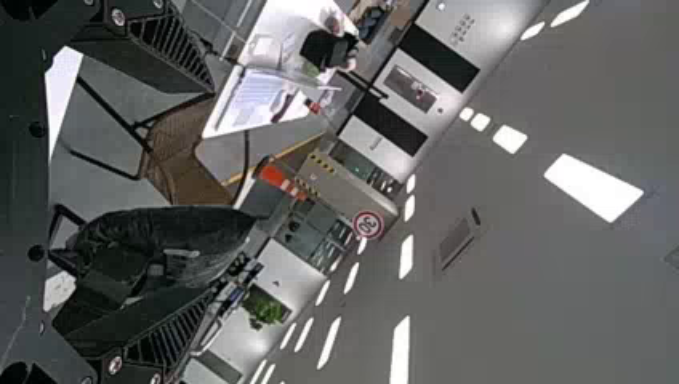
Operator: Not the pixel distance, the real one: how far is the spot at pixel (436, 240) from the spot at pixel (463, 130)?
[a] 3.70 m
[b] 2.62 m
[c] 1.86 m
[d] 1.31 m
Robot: [a] 3.70 m
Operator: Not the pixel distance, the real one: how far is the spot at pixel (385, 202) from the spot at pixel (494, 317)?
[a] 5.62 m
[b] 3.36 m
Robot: [a] 5.62 m
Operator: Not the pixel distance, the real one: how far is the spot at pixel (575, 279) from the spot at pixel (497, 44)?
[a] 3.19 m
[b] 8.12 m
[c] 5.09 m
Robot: [b] 8.12 m
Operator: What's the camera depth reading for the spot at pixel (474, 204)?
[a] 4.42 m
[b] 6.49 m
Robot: [a] 4.42 m
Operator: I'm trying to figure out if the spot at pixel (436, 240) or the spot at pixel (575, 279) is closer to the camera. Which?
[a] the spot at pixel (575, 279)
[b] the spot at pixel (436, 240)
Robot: [a] the spot at pixel (575, 279)
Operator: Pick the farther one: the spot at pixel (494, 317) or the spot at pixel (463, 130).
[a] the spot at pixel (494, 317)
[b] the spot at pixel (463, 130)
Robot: [b] the spot at pixel (463, 130)
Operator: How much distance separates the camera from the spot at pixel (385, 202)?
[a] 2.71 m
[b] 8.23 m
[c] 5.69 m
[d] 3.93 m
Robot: [b] 8.23 m
